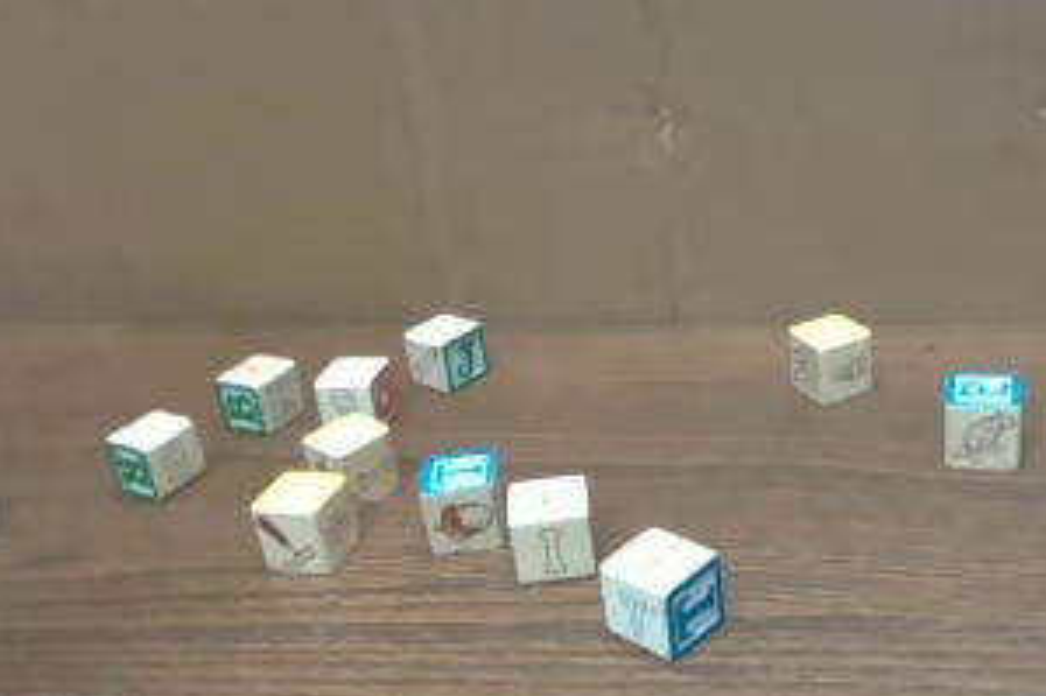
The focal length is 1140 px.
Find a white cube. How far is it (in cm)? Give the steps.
Position in the image: (547, 505)
Endpoints: (544, 482), (557, 579)
Span in pixels = √((557 − 544)² + (579 − 482)²) = 98 px
Actual span ≈ 3.8 cm
Depth = focal length × actual span / span in pixels = 1140 × 3.8 / 98 = 44.2 cm
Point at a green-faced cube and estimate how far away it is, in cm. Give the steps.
Position in the image: (159, 459)
Endpoints: (117, 476), (198, 435)
Span in pixels = √((198 − 117)² + (476 − 435)²) = 91 px
Actual span ≈ 4.2 cm
Depth = focal length × actual span / span in pixels = 1140 × 4.2 / 91 = 52.6 cm
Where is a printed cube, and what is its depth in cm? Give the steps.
Position in the image: (662, 568)
Endpoints: (662, 529), (662, 655)
Span in pixels = 655 − 529 = 126 px
Actual span ≈ 4.4 cm
Depth = focal length × actual span / span in pixels = 1140 × 4.4 / 126 = 39.8 cm
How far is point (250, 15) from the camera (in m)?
0.656
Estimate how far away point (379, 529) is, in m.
0.491
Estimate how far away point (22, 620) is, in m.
0.461
